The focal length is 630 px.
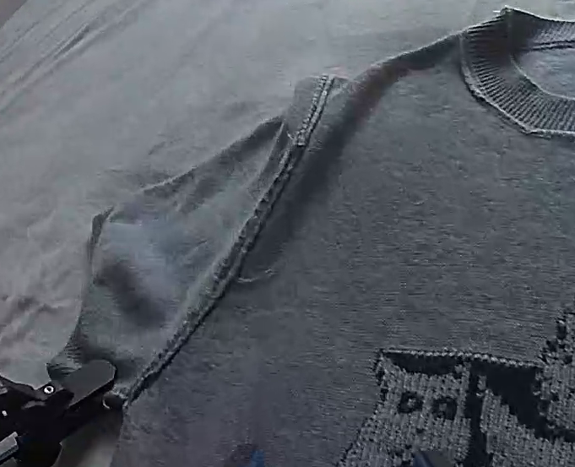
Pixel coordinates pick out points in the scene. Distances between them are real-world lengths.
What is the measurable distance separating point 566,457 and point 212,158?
28.5cm

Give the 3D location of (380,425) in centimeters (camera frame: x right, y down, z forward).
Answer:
(3.5, 7.2, 22.6)

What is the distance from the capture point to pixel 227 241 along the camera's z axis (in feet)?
1.11

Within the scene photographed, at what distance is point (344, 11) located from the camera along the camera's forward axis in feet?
1.45

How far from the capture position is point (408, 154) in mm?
311

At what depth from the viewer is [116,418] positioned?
29.7cm

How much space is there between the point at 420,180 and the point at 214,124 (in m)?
0.18

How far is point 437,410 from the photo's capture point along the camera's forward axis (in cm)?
21.8

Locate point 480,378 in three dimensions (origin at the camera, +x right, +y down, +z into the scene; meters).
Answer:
(0.070, 0.052, 0.217)

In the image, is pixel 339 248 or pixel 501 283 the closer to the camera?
pixel 501 283

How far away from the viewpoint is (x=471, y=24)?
0.36 m

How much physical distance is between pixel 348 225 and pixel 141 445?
0.14m

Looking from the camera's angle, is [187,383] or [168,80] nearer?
[187,383]

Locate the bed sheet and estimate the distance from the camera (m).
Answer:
[181,2], 0.623 m

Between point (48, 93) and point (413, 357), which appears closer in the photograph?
point (413, 357)

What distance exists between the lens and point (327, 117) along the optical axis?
1.182ft

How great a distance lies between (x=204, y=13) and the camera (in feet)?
1.86

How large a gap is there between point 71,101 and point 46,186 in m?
0.13
